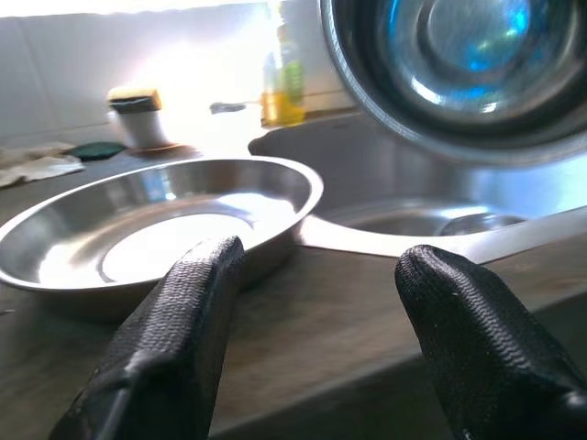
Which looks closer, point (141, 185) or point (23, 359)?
point (23, 359)

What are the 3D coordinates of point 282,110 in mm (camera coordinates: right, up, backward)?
(-24, 173, -612)

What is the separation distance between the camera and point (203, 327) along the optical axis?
0.06 m

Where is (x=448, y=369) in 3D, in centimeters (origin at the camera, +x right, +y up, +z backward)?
(3.0, -3.1, -7.5)

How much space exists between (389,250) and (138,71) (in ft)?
1.80

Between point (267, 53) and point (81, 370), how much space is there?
1.780 ft

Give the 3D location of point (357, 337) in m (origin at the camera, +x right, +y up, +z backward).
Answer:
(0.024, -0.049, -0.152)

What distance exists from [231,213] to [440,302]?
0.22 metres

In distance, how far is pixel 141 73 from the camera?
59.6 centimetres

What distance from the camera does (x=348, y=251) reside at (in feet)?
0.71

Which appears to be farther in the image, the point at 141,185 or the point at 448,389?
the point at 141,185

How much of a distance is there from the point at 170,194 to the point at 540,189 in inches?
20.83

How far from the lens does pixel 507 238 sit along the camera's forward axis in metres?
0.21

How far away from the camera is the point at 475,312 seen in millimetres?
68

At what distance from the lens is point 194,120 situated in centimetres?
62.7

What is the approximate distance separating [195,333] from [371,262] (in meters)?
0.15

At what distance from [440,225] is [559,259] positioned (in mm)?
479

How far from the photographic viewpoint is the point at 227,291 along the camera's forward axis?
0.269 ft

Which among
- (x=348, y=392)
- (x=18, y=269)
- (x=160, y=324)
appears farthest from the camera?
(x=18, y=269)

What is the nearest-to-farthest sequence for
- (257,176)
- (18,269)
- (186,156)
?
(18,269)
(257,176)
(186,156)

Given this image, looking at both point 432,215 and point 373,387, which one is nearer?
point 373,387

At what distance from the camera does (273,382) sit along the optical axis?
137 millimetres

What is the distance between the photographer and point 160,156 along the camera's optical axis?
1.677 ft
